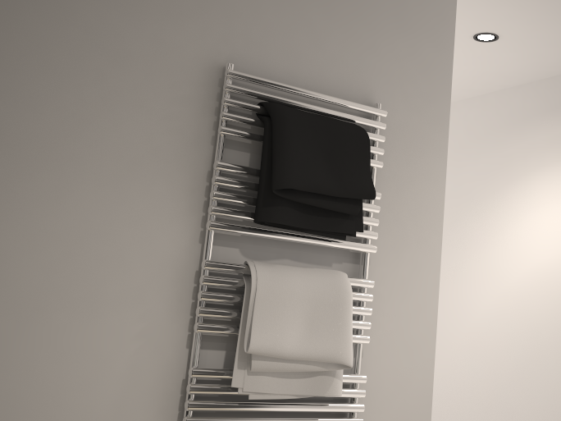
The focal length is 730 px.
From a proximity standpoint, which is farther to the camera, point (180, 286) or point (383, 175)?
point (383, 175)

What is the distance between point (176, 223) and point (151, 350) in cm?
28

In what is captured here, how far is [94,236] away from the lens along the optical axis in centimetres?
157

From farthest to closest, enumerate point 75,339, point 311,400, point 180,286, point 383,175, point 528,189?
point 528,189
point 383,175
point 311,400
point 180,286
point 75,339

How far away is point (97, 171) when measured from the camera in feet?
5.17

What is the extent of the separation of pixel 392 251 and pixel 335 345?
355 millimetres

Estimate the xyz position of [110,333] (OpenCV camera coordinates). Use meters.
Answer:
(-0.36, 0.26, 1.57)

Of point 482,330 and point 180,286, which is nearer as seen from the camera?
point 180,286

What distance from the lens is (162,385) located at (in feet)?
5.33

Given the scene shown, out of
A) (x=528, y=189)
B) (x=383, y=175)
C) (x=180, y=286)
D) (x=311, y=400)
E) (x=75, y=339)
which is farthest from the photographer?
(x=528, y=189)

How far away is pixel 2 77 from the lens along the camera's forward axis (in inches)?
58.5

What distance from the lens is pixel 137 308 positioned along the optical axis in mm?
1604

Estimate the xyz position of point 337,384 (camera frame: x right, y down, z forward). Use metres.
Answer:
(0.14, 0.41, 1.76)

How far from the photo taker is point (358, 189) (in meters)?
1.74

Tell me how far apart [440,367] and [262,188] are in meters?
2.50

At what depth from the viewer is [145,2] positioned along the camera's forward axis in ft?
5.40

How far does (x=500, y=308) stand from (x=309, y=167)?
2183 mm

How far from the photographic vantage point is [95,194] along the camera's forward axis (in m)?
1.57

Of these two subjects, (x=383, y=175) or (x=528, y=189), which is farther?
(x=528, y=189)

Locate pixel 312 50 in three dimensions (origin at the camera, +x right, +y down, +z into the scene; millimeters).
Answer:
(82, -415, 1863)

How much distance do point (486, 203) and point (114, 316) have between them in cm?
257

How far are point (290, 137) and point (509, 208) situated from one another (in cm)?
220

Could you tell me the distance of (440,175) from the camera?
2053 millimetres
